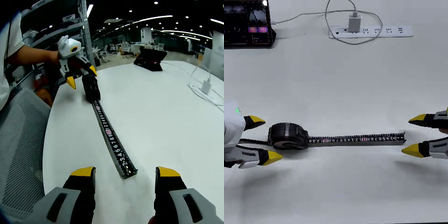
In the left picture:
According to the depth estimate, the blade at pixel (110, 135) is 20.0 cm from the camera.
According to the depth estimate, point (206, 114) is 19.8 cm from the camera.
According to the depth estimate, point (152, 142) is 18.0 cm from the camera.
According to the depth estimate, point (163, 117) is 22.2 cm from the camera.
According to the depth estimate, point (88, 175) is 8.3 cm from the camera.
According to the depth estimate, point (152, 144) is 17.6 cm from the camera.
